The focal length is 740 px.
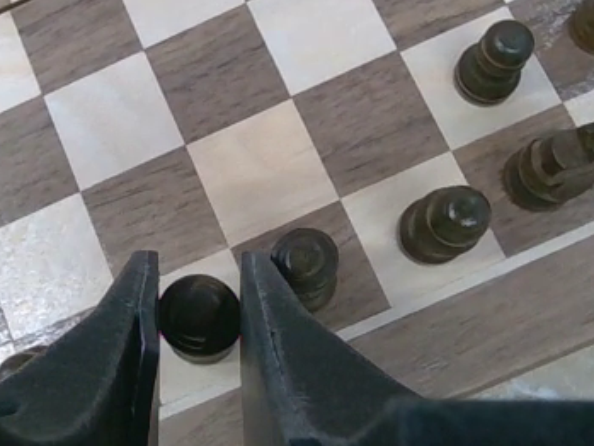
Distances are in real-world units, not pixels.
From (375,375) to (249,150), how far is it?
0.112 meters

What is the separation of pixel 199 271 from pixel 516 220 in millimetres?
79

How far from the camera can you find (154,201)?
19.1 centimetres

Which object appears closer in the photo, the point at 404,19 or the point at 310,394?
the point at 310,394

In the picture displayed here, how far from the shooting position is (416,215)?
0.170 meters

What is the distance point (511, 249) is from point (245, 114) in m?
0.074

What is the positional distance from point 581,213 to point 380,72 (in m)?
0.060

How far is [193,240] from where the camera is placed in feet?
0.620

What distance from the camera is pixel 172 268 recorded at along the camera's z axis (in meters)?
0.188

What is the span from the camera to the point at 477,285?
187 millimetres

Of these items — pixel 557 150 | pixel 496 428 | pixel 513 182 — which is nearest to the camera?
pixel 496 428

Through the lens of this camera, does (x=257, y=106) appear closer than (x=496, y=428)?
No

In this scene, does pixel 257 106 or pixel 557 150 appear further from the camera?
pixel 257 106

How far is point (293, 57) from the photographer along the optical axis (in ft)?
0.644

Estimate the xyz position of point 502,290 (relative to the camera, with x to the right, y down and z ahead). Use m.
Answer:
(0.049, 0.016, 0.187)

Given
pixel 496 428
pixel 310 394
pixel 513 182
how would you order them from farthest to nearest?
1. pixel 513 182
2. pixel 310 394
3. pixel 496 428

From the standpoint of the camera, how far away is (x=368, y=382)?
0.279 ft

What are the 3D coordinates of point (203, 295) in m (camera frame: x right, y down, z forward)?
(-0.017, 0.013, 0.133)

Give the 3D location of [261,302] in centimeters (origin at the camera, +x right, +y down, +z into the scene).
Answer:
(-0.6, 1.2, 11.2)

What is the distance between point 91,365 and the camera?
0.087 meters

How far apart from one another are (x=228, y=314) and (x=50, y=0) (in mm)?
118

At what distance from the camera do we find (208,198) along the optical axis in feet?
0.625

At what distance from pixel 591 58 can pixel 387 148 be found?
0.186ft
